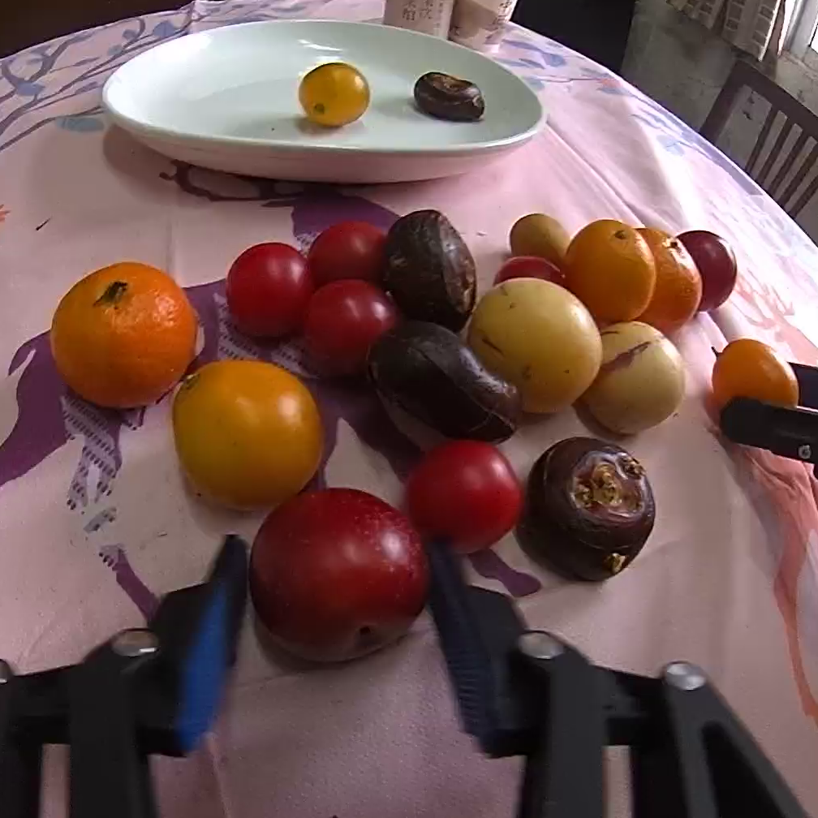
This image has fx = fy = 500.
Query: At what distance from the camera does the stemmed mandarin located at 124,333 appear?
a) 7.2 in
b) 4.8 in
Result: b
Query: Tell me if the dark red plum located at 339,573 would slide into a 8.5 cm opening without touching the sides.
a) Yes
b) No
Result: a
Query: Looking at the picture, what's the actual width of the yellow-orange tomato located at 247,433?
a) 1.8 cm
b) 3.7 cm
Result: b
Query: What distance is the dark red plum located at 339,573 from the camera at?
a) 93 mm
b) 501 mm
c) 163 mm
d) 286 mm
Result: a
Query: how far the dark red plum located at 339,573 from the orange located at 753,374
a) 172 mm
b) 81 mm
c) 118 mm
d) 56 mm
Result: a
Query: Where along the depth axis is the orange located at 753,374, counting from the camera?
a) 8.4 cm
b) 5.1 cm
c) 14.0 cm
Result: c
